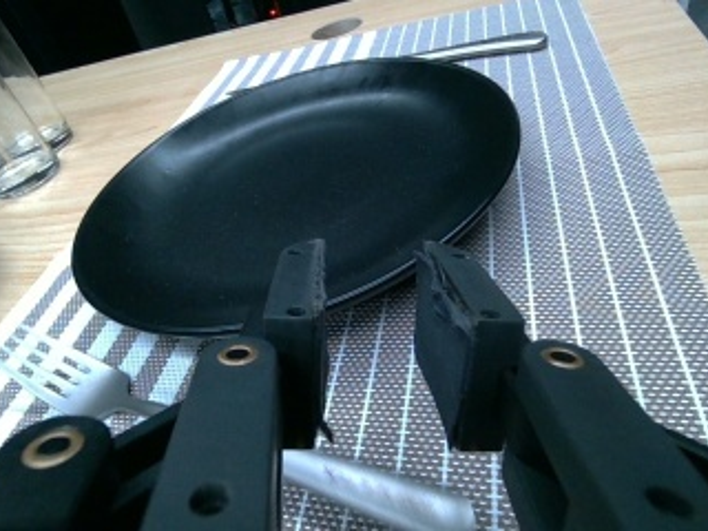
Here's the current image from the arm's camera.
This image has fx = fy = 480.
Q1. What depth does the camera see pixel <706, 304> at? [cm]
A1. Maybe 15.0cm.

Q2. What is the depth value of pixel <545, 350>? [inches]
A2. The camera is 2.9in from pixel <545, 350>.

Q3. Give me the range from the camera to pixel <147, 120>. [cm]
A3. Pixel <147, 120> sits about 40.3cm away.

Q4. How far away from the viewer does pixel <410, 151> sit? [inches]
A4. Close to 9.4in.

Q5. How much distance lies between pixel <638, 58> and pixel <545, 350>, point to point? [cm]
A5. Looks like 26.7cm.

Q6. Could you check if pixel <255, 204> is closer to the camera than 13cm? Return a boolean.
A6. false

